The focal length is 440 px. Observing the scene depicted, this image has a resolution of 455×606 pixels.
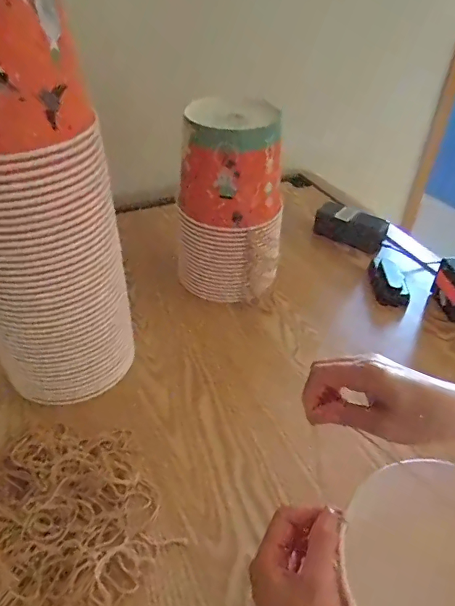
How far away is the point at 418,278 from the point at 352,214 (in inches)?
6.48

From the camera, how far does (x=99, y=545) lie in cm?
40.8

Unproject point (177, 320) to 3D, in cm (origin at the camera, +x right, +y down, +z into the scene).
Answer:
(-7.6, 2.6, 66.5)

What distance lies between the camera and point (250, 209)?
0.614 meters

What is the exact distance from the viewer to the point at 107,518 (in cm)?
42.8

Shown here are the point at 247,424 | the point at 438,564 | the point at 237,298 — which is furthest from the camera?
the point at 237,298

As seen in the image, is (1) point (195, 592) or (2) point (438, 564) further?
(1) point (195, 592)

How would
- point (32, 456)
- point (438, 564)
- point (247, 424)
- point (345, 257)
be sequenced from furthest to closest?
point (345, 257) → point (247, 424) → point (32, 456) → point (438, 564)

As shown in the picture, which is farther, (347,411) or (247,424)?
(247,424)

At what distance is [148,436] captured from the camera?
51.0 centimetres

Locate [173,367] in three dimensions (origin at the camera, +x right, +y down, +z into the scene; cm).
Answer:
(-7.3, 8.8, 60.2)

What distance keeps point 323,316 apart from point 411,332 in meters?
0.137

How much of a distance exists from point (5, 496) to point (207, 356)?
0.952ft

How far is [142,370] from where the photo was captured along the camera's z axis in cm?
58.8

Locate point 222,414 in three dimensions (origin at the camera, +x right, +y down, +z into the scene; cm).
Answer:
(-0.6, 13.8, 54.6)

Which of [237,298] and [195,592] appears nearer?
[195,592]

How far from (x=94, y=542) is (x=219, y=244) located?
0.408 m

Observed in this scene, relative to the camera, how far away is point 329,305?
2.326ft

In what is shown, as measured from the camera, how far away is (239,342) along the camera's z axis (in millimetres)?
638

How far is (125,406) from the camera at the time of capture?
0.547 m

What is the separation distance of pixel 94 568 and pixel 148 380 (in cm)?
22.9

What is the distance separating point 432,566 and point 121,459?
0.309 meters

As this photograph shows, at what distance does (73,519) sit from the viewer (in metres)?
0.417
